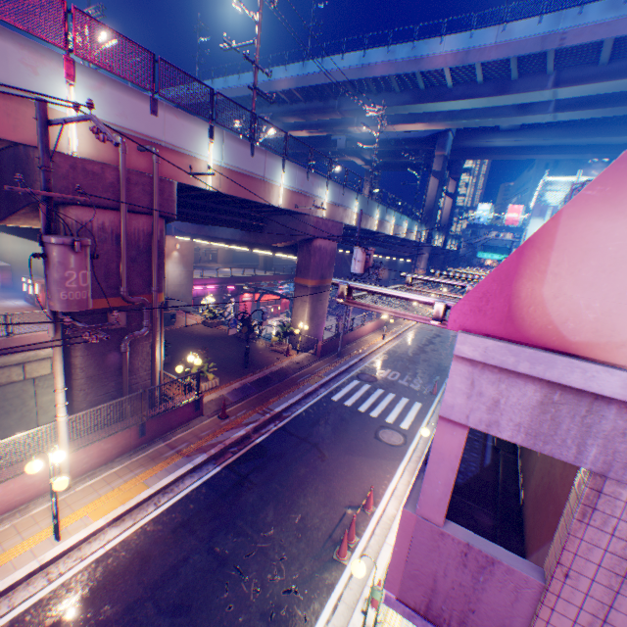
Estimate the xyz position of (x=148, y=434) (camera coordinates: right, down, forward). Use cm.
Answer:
(-590, 433, 1121)

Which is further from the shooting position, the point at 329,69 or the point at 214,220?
the point at 329,69

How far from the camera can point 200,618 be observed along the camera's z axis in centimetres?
664

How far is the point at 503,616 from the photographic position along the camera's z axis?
2.73 meters

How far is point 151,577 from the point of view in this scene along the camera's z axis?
287 inches

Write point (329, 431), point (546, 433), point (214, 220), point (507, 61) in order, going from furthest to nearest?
point (507, 61), point (214, 220), point (329, 431), point (546, 433)

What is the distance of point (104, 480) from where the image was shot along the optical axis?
9484 millimetres

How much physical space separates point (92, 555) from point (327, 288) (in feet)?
61.9

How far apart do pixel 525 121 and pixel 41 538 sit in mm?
47796

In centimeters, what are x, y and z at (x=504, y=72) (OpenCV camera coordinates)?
(1747, -2204, 2873)

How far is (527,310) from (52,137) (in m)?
12.1

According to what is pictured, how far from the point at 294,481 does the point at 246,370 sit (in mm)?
8079

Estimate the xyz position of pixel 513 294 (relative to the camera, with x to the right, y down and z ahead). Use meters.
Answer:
(1.49, -0.14, 2.33)

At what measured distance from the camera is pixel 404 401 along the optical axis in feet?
57.1

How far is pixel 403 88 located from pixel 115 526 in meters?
41.8

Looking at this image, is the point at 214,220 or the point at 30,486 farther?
the point at 214,220

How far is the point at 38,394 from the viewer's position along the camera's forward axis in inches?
676

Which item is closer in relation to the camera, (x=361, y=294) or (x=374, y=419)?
(x=361, y=294)

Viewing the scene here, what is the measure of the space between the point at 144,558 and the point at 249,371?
10.3 meters

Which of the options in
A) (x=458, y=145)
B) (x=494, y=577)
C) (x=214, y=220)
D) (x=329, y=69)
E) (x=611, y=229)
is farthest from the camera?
(x=458, y=145)

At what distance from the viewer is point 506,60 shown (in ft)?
88.9

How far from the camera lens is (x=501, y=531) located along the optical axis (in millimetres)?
4203

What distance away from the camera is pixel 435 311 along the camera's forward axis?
273 centimetres
